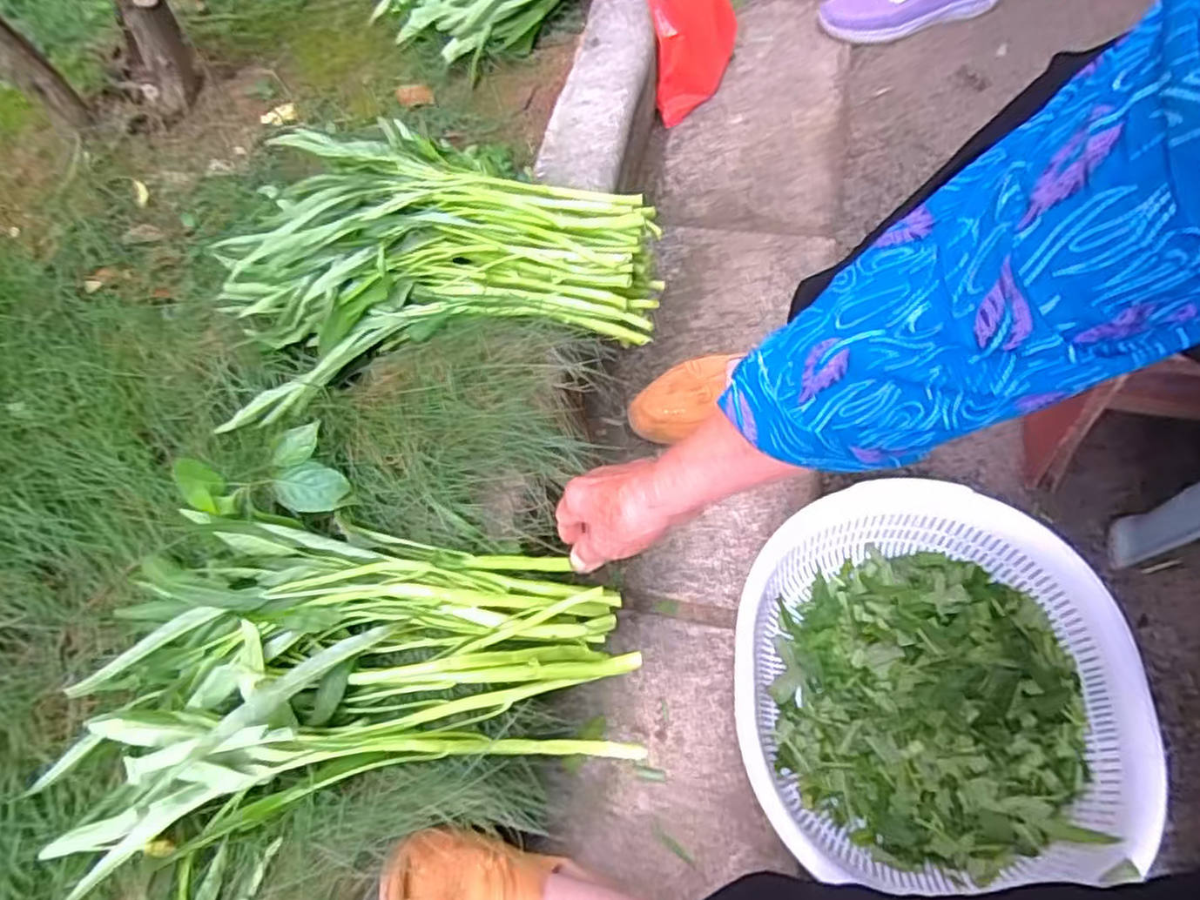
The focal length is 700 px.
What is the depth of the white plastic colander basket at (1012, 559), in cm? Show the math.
Opposite edges: (733, 685), (1150, 688)
Actual size ≈ 33.4 cm
Size in the image = √((1150 - 733)² + (688 - 685)²) = 417 px
Depth = focal length · actual size / size in the image = 700 · 33.4 / 417 = 56.1 cm
